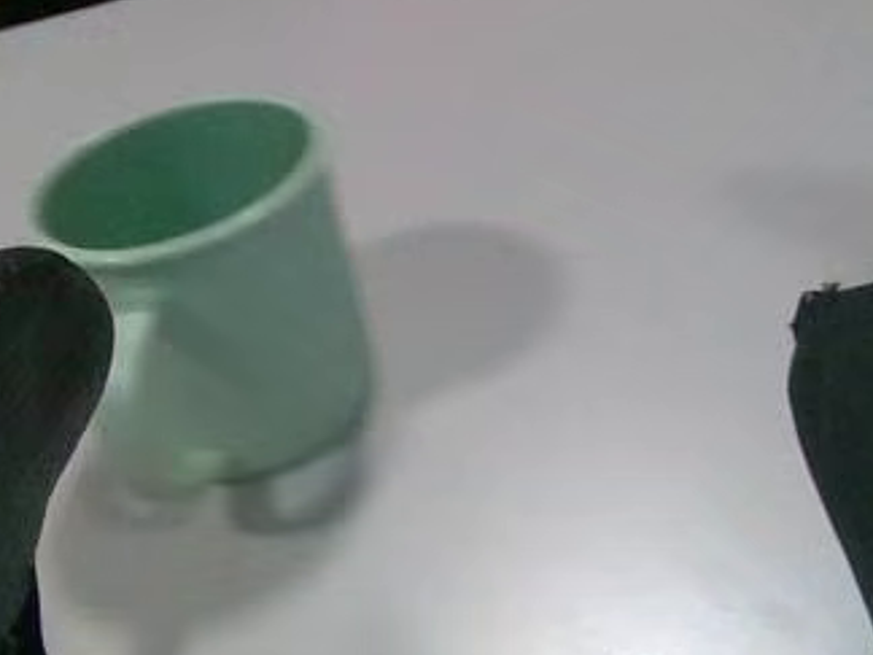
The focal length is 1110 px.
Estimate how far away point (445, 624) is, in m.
0.251
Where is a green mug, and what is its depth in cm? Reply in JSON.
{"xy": [214, 284], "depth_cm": 26.6}
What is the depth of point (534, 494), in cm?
27.8
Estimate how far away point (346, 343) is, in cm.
29.7
